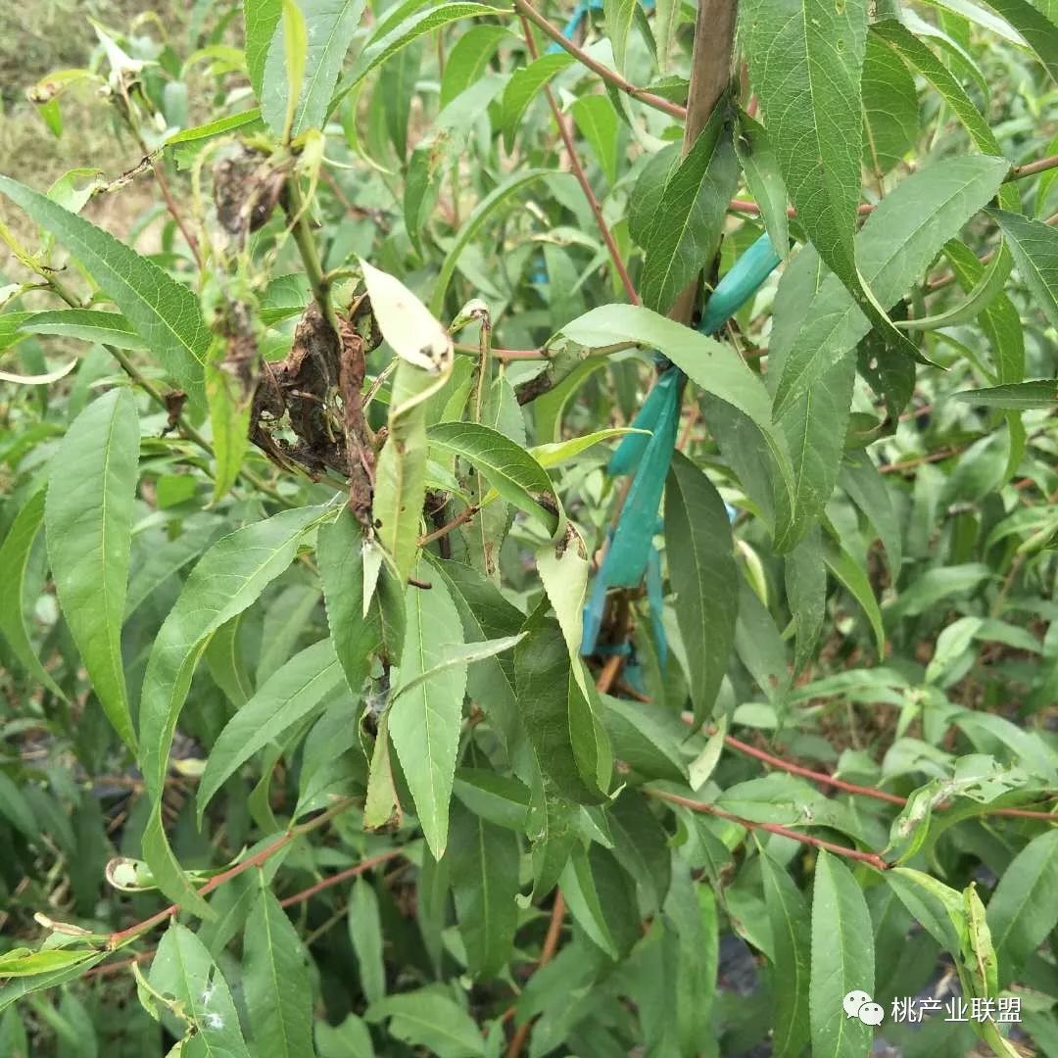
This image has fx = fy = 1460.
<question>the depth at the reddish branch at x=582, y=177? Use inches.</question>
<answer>I'd estimate 26.6 in.</answer>
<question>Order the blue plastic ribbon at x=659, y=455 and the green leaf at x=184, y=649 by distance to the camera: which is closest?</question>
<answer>Going with the green leaf.</answer>
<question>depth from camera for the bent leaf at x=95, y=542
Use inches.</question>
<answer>I'd say 20.0 in.</answer>
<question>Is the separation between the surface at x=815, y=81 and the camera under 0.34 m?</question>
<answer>no</answer>
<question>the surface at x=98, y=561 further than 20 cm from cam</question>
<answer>yes</answer>
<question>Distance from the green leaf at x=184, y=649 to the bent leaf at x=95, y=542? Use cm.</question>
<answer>Best guess: 7.2 cm.</answer>
